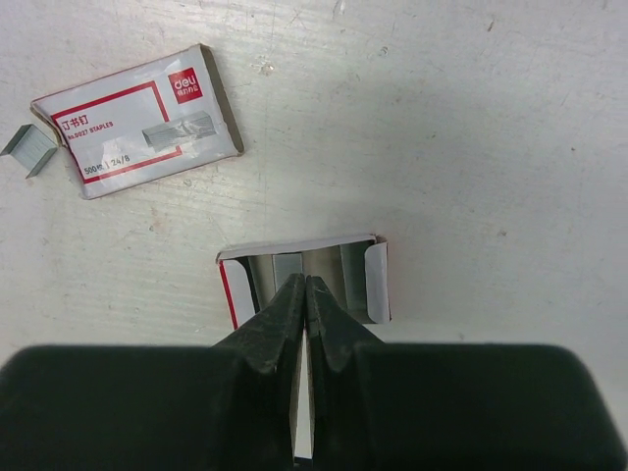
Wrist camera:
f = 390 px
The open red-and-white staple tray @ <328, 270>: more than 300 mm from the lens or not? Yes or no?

No

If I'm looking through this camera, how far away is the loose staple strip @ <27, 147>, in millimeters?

153

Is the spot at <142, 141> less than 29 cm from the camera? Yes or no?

Yes

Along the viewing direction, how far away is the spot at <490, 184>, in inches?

6.1

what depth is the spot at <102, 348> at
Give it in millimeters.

33

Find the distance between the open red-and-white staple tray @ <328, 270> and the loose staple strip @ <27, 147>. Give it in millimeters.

132

